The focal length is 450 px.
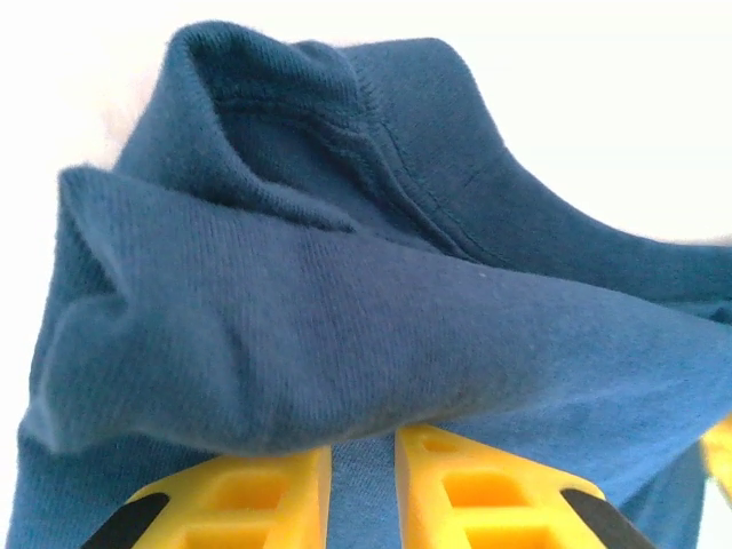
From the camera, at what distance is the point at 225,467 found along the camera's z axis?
71 millimetres

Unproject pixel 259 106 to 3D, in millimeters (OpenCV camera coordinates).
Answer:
(-17, -29, 77)

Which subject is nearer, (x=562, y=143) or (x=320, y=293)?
(x=320, y=293)

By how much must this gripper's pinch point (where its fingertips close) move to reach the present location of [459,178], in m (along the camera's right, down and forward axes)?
(0.021, -0.056, 0.004)

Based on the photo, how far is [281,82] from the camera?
2.96 inches

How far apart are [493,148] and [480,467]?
0.07m

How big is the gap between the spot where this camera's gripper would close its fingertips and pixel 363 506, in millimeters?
17

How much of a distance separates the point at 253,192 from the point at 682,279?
14.0cm

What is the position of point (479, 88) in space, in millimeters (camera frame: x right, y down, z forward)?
(26, -40, 97)

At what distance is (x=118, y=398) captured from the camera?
0.198 ft

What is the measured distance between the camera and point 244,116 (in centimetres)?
7.7

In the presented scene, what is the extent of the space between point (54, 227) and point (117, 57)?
0.102 ft

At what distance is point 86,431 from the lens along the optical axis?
2.48 inches

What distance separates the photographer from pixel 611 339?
0.312ft

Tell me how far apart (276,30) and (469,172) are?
0.05 metres

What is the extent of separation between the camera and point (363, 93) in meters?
0.08

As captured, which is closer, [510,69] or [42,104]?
[42,104]

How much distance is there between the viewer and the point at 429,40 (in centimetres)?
8.8

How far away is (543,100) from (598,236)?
42mm

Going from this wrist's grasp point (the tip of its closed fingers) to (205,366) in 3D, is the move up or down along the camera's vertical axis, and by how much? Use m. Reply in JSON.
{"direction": "up", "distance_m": 0.023}

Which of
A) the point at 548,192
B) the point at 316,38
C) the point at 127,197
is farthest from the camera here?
the point at 548,192

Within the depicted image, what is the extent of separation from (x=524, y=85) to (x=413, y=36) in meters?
0.03

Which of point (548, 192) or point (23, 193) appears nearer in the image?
point (23, 193)

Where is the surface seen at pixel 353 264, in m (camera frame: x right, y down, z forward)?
(-0.001, -0.002, 0.076)

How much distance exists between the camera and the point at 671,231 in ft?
0.45

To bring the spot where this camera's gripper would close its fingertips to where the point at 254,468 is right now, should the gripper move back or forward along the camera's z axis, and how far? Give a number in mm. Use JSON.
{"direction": "back", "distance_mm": 21}

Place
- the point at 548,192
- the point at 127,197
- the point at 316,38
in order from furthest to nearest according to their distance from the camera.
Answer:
the point at 548,192
the point at 316,38
the point at 127,197
